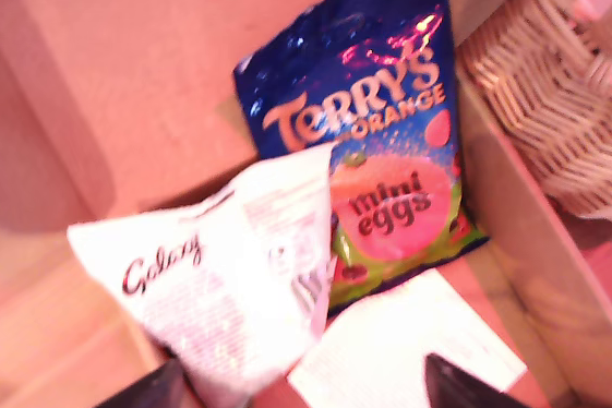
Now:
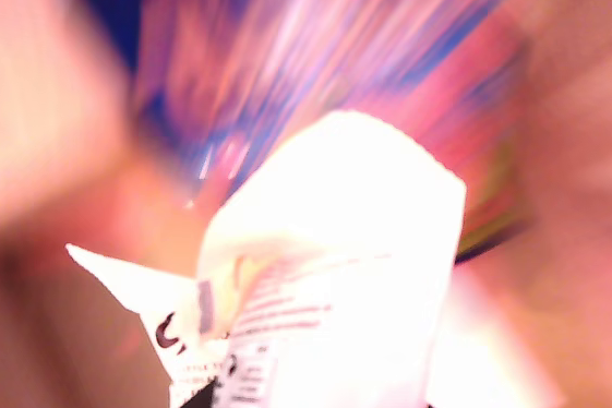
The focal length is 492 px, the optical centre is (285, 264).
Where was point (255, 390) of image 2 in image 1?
moved
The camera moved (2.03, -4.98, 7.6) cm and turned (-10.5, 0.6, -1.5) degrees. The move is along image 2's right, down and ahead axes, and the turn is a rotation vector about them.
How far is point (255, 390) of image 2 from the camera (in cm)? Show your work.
Match in image 1: it moved, so can't triangulate
Depth by eye ≈ 7.7 cm
